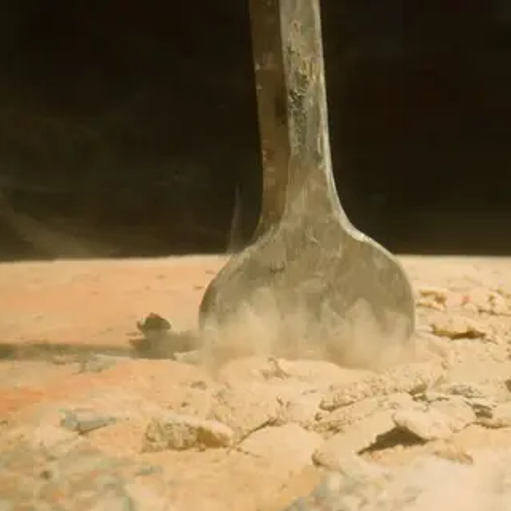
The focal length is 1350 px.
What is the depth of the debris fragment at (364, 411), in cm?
28.9
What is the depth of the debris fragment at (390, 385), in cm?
30.1
